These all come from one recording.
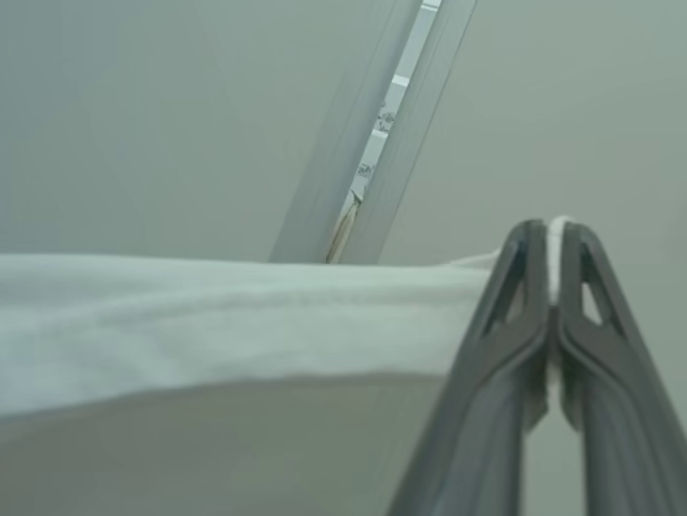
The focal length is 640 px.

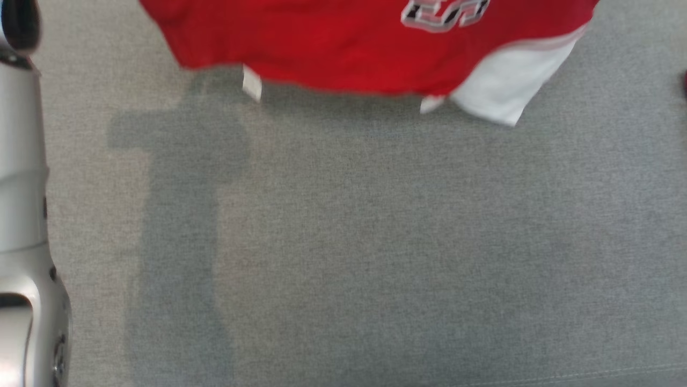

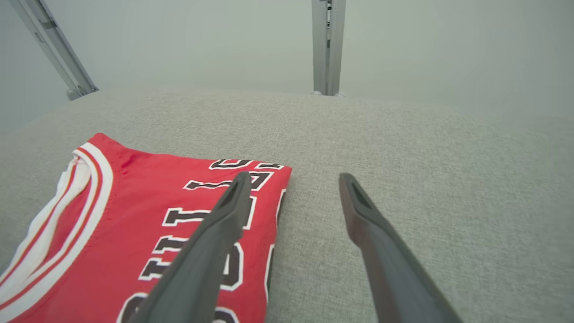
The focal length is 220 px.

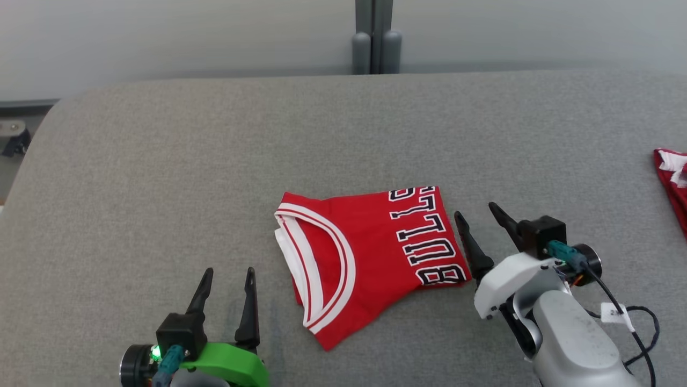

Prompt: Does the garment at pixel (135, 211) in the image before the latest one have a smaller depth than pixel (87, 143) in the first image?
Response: Yep

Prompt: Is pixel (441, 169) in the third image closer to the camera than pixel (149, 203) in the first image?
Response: Yep

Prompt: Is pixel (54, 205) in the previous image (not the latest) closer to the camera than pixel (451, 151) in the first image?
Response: Yep

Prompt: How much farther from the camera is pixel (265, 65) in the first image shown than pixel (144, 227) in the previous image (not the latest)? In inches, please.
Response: 17.3

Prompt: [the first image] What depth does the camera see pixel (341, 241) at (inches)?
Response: 22.3

